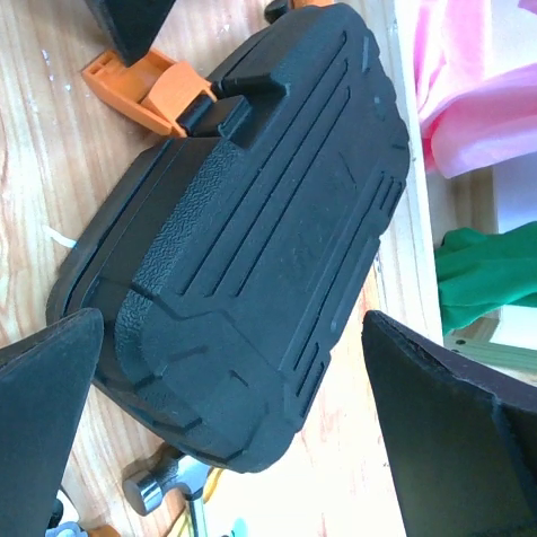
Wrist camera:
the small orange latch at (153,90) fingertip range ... 113 millimetres
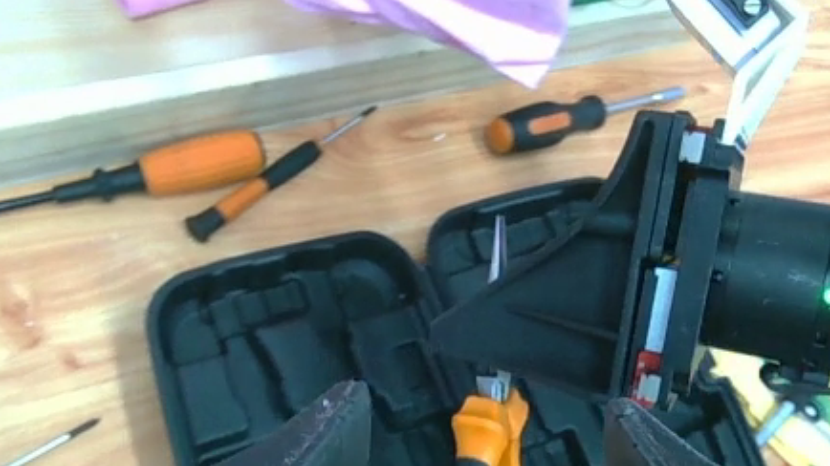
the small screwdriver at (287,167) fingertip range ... 315 millimetres
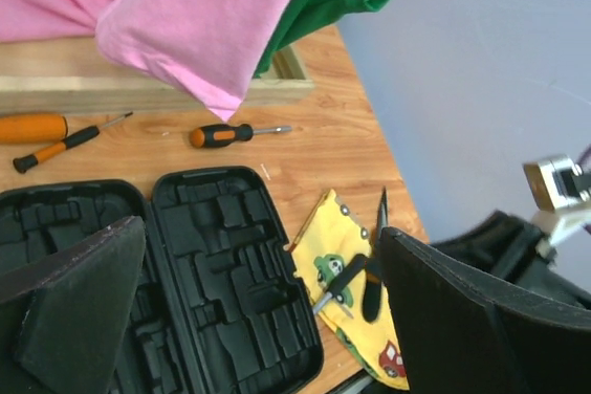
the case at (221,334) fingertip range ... 301 millimetres
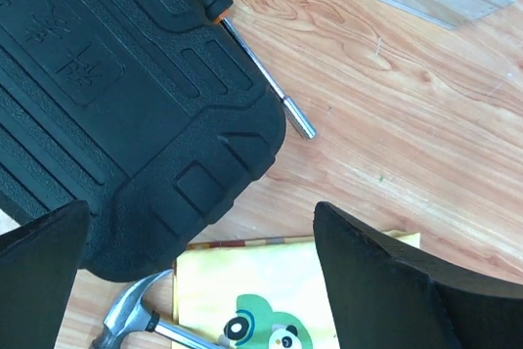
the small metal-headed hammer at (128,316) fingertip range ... 118 millimetres
